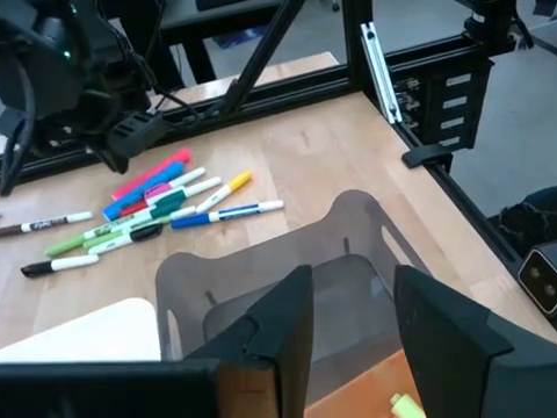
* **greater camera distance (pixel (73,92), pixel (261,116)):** pixel (261,116)
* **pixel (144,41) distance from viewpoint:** 79 cm
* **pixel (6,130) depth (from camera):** 37 cm
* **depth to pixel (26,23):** 30 cm
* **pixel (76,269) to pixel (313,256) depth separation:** 8 cm
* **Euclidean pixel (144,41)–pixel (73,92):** 53 cm
